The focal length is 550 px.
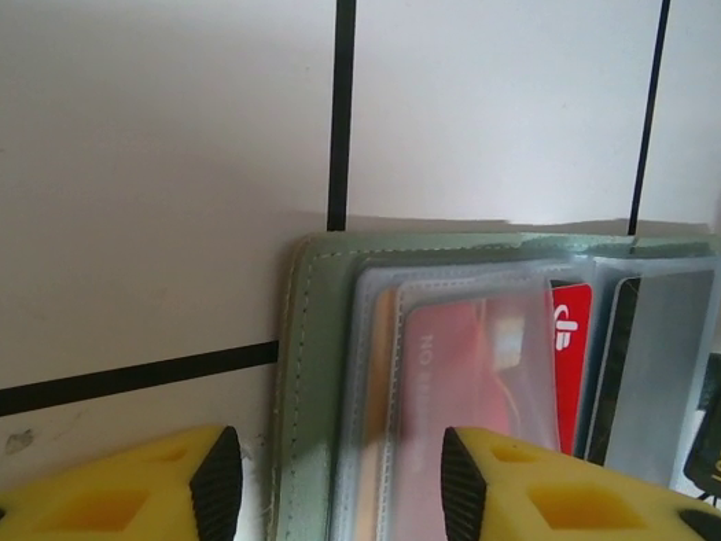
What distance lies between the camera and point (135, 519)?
0.204 feet

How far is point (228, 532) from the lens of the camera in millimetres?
90

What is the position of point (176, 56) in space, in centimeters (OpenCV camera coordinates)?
(-2.6, -3.0, 7.4)

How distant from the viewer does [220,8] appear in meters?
0.076

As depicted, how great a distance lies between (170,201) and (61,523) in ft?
0.145

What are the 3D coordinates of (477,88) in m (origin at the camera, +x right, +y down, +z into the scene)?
(0.023, -0.037, 0.109)

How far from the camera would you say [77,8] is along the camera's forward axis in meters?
0.066

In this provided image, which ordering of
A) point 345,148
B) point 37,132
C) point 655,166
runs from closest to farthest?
point 37,132, point 345,148, point 655,166

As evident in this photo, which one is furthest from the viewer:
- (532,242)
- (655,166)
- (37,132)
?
(655,166)

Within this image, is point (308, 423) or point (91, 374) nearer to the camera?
point (91, 374)

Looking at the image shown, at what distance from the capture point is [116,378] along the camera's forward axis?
7.9 centimetres

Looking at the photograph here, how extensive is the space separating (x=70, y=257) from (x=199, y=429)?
3.4cm

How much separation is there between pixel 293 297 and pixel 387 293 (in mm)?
16

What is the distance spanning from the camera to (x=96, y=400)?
7.8cm

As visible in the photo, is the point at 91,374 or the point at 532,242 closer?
the point at 91,374

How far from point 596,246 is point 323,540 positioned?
0.312ft

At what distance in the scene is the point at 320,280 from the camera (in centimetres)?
9.2

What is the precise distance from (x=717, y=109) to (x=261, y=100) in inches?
6.08

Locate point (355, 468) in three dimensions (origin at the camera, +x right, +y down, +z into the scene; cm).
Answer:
(-0.1, 3.6, 9.9)

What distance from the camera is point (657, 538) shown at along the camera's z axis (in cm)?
6.1

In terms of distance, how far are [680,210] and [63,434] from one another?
173 millimetres

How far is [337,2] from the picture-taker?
3.43 inches

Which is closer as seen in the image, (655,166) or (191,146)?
(191,146)
